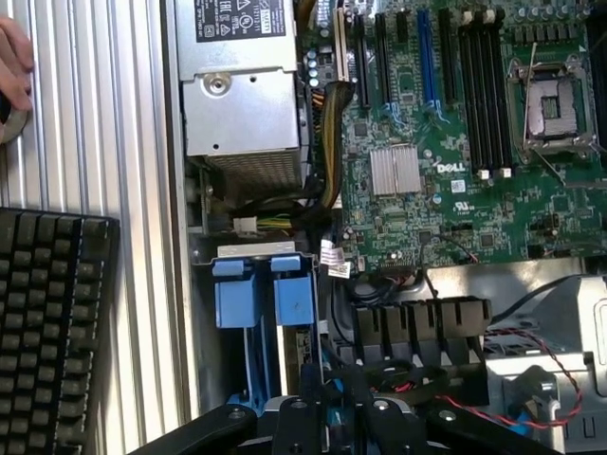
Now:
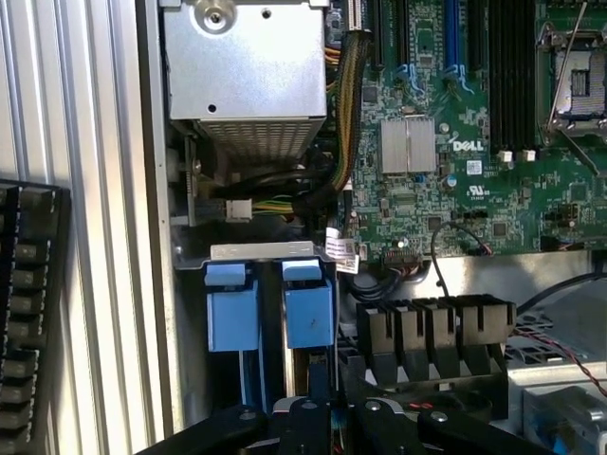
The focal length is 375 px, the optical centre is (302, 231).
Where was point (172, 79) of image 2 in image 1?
[188, 128]
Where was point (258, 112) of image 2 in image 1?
[248, 147]
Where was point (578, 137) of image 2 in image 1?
[551, 155]
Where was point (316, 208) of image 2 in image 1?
[311, 223]
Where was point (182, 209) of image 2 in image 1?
[198, 222]
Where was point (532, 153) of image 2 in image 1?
[508, 170]
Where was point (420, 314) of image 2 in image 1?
[403, 310]
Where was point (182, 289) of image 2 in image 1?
[198, 282]
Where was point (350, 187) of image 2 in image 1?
[340, 205]
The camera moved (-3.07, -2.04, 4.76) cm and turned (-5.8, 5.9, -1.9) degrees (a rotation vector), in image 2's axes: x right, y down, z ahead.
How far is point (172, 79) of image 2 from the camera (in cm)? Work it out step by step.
In image 1: (188, 128)
Lens distortion: small
Without the rotation = (188, 128) rotated by (5.8, -5.9, 1.9) degrees = (144, 76)
Shift in x = 144 - 172 = -28 px
Pixels from centre = 144 - 302 = -158 px
Depth = (focal length * move right - pixels from centre * move ahead) / shift = (375 * (-3.07) - (-158) * 4.76) / (-28) = (-1151.25 - (-752.08)) / (-28) = -399.17 / (-28) = 14.3 cm
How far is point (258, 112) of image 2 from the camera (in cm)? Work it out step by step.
In image 1: (248, 147)
Lens distortion: small
Without the rotation = (248, 147) rotated by (5.8, -5.9, 1.9) degrees = (209, 101)
Shift in x = 209 - 258 = -49 px
Pixels from centre = 209 - 302 = -93 px
Depth = (focal length * move right - pixels from centre * move ahead) / shift = (375 * (-3.07) - (-93) * 4.76) / (-49) = (-1151.25 - (-442.68)) / (-49) = -708.57 / (-49) = 14.5 cm
